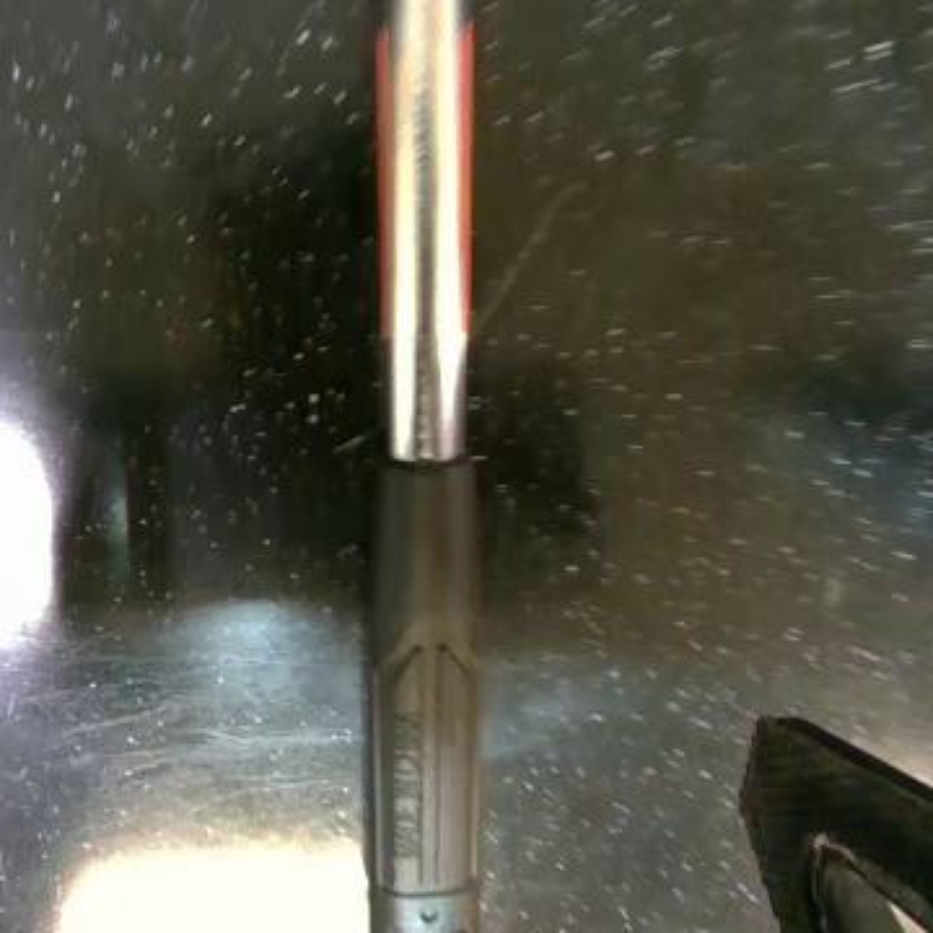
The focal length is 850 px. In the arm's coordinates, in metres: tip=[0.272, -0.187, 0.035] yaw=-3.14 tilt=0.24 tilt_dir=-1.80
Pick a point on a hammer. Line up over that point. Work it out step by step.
Hammer: pixel (423, 312)
Going straight down, the gripper lands at: (340, 620)
Offset right in the picture ≈ 0.010 m
Offset up in the picture ≈ 0.047 m
Picture right, in the arm's axes = (cos(yaw), sin(yaw)) = (cos(-3.14), sin(-3.14)) = (-1.000, -0.002)
Picture up, in the arm's axes = (-sin(yaw), cos(yaw)) = (0.002, -1.000)
Move = offset right * picture right + offset up * picture up = 0.010 * (-1.000, -0.002) + 0.047 * (0.002, -1.000) = (-0.010, -0.047) m
Goal = tip + move = (0.272, -0.187) + (-0.010, -0.047) = (0.262, -0.234) m
Length of the move = sqrt((-0.010)^2 + (-0.047)^2) = 0.048 m
Lined up to begin with (within 0.02 m)? 0.048 >= 0.02, so no
